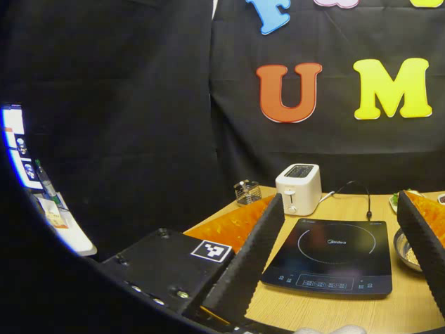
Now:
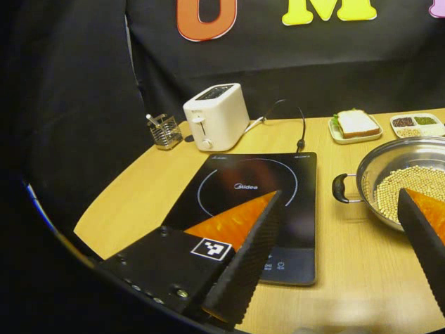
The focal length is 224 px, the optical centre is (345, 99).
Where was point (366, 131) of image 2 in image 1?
hidden
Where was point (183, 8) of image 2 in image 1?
[267, 89]
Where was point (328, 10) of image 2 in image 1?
[393, 108]
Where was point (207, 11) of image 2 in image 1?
[288, 96]
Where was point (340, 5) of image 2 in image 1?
[403, 104]
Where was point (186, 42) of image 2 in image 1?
[268, 121]
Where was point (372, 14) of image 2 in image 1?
[428, 112]
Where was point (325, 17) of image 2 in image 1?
[390, 114]
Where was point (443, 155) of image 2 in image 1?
out of view
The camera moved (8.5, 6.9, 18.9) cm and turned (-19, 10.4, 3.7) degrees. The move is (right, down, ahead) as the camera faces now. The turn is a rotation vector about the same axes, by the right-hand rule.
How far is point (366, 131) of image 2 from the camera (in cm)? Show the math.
Match in image 1: hidden, so can't triangulate
Estimated depth ≈ 56.8 cm
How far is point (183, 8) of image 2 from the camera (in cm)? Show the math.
Match in image 1: (267, 89)
Lens distortion: too large to triangulate
Estimated depth ≈ 62.1 cm
